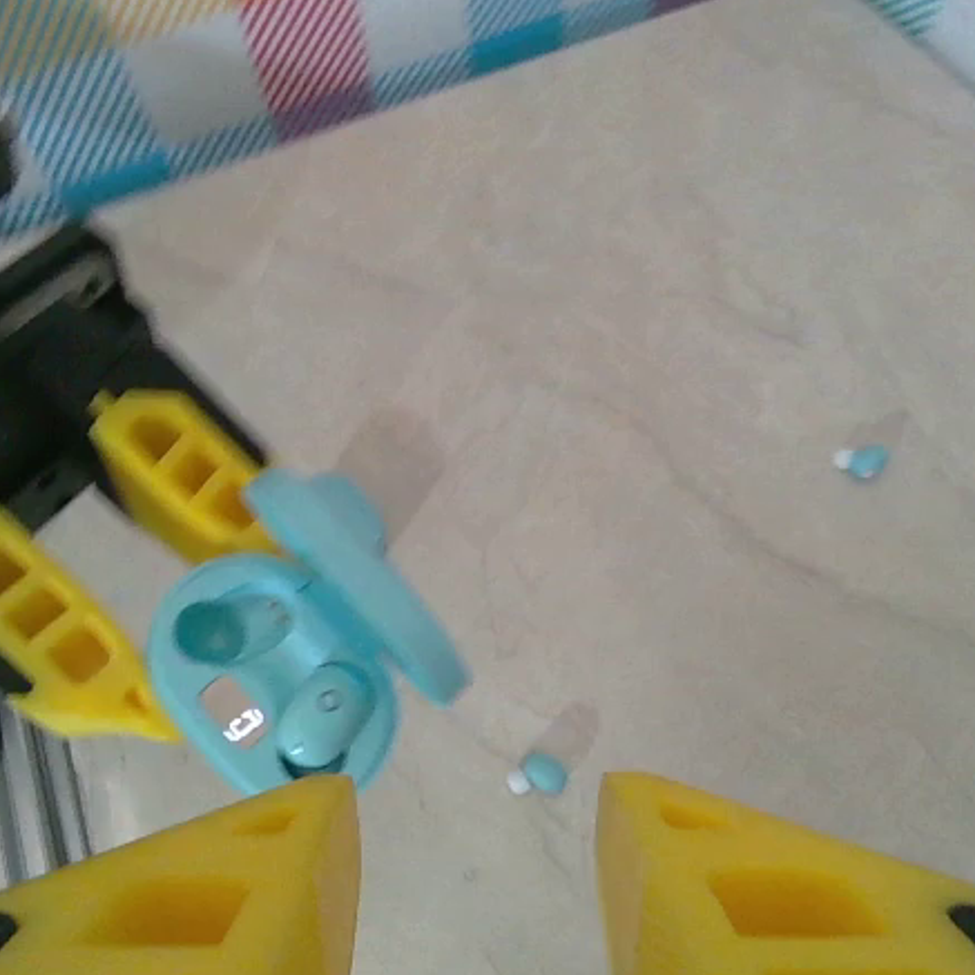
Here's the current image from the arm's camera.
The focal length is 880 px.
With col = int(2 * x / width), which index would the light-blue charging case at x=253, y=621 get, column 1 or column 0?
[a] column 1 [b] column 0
[b] column 0
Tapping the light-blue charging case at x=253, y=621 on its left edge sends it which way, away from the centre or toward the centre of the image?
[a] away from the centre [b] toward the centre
[b] toward the centre
